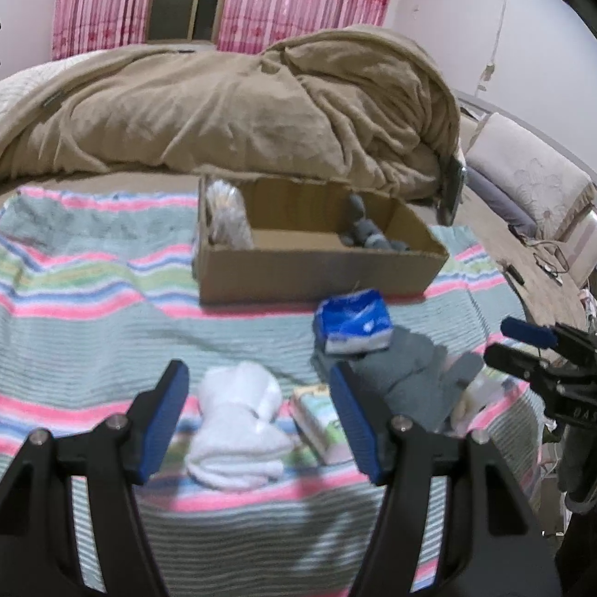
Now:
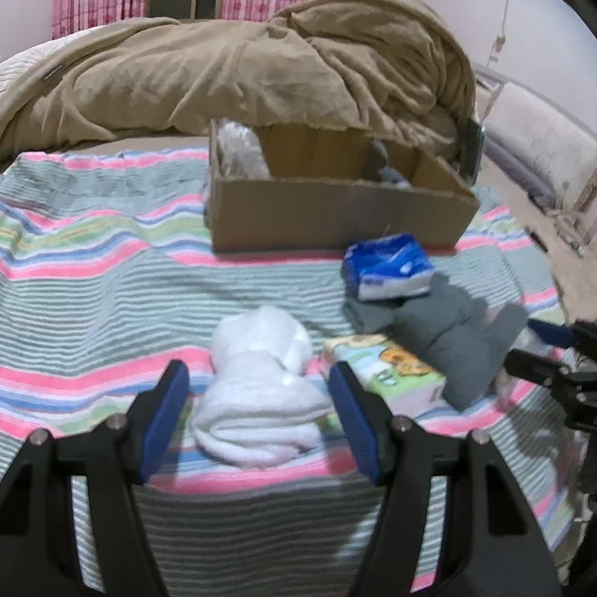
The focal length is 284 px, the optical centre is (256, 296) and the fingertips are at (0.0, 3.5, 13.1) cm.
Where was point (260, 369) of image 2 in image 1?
[238, 418]
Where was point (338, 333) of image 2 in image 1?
[306, 381]
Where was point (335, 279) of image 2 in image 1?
[307, 332]
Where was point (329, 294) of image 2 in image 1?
[300, 347]
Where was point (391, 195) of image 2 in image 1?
[361, 258]
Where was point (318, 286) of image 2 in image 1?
[291, 339]
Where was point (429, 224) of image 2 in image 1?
[398, 277]
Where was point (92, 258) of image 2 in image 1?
[91, 302]
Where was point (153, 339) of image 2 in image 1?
[149, 385]
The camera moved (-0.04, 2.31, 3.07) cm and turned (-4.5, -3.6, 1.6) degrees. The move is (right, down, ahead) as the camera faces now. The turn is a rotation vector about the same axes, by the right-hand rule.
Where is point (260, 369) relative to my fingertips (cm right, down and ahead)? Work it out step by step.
In image 1: (238, 418)
Lens distortion: too large to triangulate
Depth: about 11.2 cm
Right of the camera = (x - centre x) * depth / focal length = (260 - 256) * 11.2 / 284 = 0.2 cm
Down from the camera = (y - centre y) * depth / focal length = (369 - 296) * 11.2 / 284 = 2.9 cm
Offset = (right, down, depth) - fingertips = (0.2, 2.9, 11.2) - (0.0, 3.5, 13.1) = (0.2, -0.6, -1.9) cm
Between the fingers? yes
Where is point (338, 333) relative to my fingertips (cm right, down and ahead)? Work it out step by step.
In image 1: (306, 381)
Lens distortion: too large to triangulate
Depth: about 17.6 cm
Right of the camera: about 5.2 cm
Down from the camera: about 2.4 cm
Offset = (right, down, depth) - fingertips = (5.2, 2.4, 17.6) - (0.0, 3.5, 13.1) = (5.2, -1.1, 4.5) cm
Between the fingers? no
